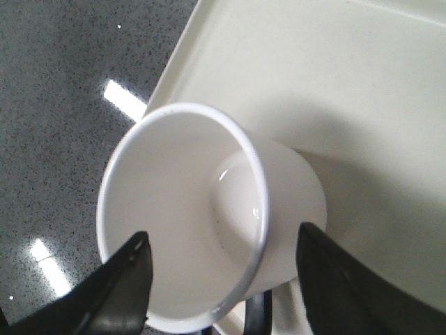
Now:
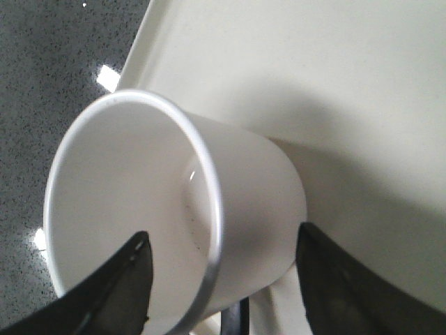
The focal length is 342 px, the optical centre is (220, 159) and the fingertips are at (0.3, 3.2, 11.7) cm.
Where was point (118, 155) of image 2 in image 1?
[163, 158]
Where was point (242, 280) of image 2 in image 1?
[270, 273]
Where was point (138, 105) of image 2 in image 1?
[191, 115]
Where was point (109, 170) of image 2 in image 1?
[154, 172]
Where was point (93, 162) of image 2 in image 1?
[142, 164]
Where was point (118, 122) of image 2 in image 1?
[169, 129]
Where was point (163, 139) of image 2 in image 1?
[201, 146]
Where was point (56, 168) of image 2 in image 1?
[112, 168]
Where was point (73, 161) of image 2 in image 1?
[127, 162]
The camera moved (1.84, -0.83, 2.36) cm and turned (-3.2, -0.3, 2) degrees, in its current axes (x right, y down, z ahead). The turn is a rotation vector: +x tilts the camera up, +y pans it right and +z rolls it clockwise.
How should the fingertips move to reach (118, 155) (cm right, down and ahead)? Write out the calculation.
Match in image 1: (163, 158)
Lens distortion: small
Corrected for the turn = (163, 158) rotated by (3.2, 0.3, -2) degrees = (164, 141)
Disparity in x = 164 - 118 = 46 px
Pixels from centre = 164 - 220 = -56 px
Depth = (focal length * move right - pixels from centre * move ahead) / disparity = (342 * 1.84 - (-56) * 2.36) / 46 = (629.28 - (-132.16)) / 46 = 761.44 / 46 = 16.6 cm
Right of the camera = (x - centre x) * depth / focal length = (118 - 220) * 16.6 / 342 = -5.0 cm
Down from the camera = (y - centre y) * depth / focal length = (155 - 159) * 16.6 / 342 = -0.2 cm
Offset = (right, down, depth) - fingertips = (-5.0, -0.2, 16.6) - (0.3, 3.2, 11.7) = (-5.3, -3.4, 4.9) cm
Would the fingertips close on that exact spot? no
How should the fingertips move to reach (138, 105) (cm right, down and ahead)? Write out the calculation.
Match in image 1: (191, 115)
Lens distortion: small
Corrected for the turn = (191, 115) rotated by (3.2, 0.3, -2) degrees = (191, 96)
Disparity in x = 191 - 138 = 53 px
Pixels from centre = 191 - 220 = -29 px
Depth = (focal length * move right - pixels from centre * move ahead) / disparity = (342 * 1.84 - (-29) * 2.36) / 53 = (629.28 - (-68.44)) / 53 = 697.72 / 53 = 13.2 cm
Right of the camera = (x - centre x) * depth / focal length = (138 - 220) * 13.2 / 342 = -3.2 cm
Down from the camera = (y - centre y) * depth / focal length = (105 - 159) * 13.2 / 342 = -2.1 cm
Offset = (right, down, depth) - fingertips = (-3.2, -2.1, 13.2) - (0.3, 3.2, 11.7) = (-3.5, -5.3, 1.5) cm
Would the fingertips close on that exact spot? no
